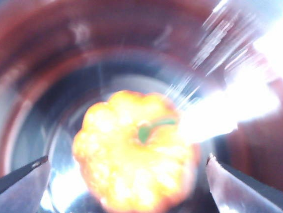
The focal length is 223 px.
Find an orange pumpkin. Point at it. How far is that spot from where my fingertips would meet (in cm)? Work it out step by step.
Where the fingertips would meet: at (128, 162), depth ≈ 13.4 cm
Orange pumpkin: at (115, 134), depth ≈ 13.2 cm
Forward = object depth - fingertip depth = 13.2 - 13.4 = -0.2 cm
Right of the fingertips ≈ -0.8 cm
Down from the fingertips ≈ -1.6 cm
Straight-line distance = sqrt(forward^2 + right^2 + down^2) = sqrt((-0.2)^2 + (-0.8)^2 + (-1.6)^2) = 1.8 cm
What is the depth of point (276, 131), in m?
0.148
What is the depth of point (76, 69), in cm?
20.0
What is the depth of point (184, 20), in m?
0.164
